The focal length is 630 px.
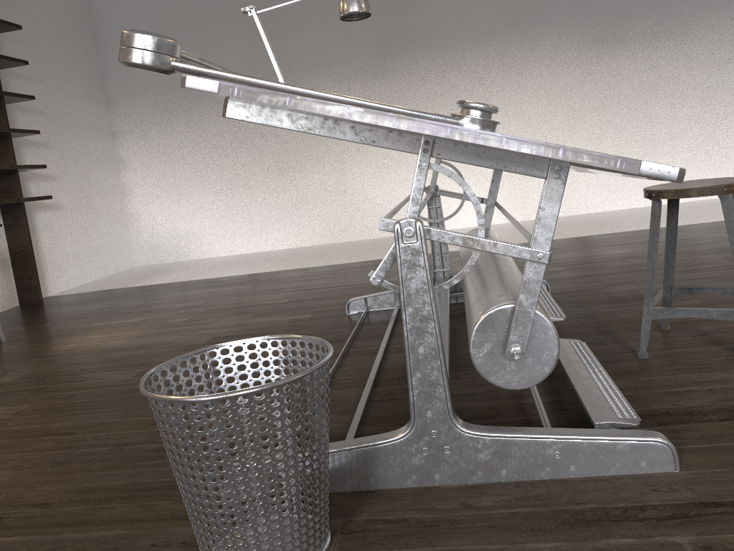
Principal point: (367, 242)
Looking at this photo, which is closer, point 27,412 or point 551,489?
point 551,489

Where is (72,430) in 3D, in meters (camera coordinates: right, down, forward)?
(-0.93, 0.60, 2.01)

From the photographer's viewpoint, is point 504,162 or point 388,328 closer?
point 504,162

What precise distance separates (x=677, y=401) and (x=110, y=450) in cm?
155

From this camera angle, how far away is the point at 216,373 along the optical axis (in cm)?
243

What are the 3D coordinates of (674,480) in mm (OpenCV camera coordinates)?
(615, 476, 1270)

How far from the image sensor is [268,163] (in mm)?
6487

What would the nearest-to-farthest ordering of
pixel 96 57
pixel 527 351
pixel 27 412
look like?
pixel 527 351 → pixel 27 412 → pixel 96 57

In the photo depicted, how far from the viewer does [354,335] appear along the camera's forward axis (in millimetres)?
2720

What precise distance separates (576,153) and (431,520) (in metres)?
0.75

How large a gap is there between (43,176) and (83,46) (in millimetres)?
1619

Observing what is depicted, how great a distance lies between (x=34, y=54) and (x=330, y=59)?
2648 mm

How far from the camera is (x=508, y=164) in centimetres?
133

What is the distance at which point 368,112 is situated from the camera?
1.13 metres

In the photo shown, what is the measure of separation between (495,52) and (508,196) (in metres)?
1.38

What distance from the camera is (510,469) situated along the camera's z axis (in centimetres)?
134

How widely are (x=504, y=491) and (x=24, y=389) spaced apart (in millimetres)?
2083

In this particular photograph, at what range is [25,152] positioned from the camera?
5.27m

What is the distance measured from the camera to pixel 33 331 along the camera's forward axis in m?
3.79

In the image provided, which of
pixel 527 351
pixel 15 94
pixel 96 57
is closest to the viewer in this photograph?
pixel 527 351

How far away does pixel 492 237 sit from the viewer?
8.44 ft

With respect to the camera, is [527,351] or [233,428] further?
[527,351]

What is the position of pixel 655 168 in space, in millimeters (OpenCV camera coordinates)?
(491, -125, 1080)
